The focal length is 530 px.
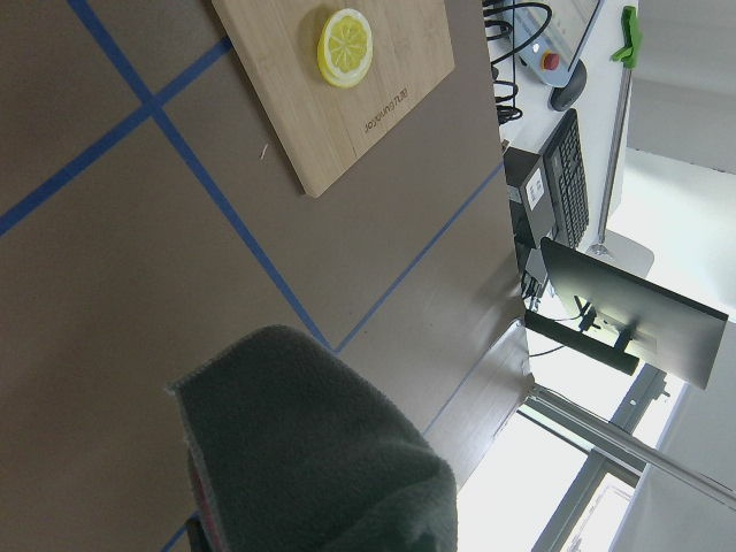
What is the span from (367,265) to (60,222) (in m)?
0.363

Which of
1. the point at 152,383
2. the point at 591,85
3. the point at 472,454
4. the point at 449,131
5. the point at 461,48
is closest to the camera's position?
the point at 152,383

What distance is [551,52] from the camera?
36.38 inches

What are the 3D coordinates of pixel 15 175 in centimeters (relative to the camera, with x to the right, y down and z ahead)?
(-23.0, -6.8, 34.7)

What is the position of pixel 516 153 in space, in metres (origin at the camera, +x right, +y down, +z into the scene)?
(0.281, -0.238, 1.015)

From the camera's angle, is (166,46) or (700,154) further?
(700,154)

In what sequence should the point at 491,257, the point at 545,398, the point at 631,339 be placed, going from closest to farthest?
the point at 491,257 → the point at 631,339 → the point at 545,398

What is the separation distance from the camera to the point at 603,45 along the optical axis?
3.750ft

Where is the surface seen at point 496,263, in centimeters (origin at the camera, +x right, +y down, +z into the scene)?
(22.5, -2.7, 94.5)

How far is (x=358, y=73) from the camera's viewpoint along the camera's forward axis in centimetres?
48.5

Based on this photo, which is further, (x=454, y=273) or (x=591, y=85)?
(x=591, y=85)

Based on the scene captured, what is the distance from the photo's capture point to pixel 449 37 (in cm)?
58.7

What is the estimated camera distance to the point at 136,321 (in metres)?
0.456

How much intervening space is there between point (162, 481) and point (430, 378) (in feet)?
1.638

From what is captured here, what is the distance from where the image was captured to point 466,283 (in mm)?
892

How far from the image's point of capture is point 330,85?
1.610ft

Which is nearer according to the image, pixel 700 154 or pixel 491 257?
pixel 491 257

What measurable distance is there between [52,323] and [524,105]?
34.47 inches

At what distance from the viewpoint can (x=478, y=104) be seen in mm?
705

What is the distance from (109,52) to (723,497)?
4.328ft

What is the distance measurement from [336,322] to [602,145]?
1.036 metres

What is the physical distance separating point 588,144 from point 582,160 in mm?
40

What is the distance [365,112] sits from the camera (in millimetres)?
537
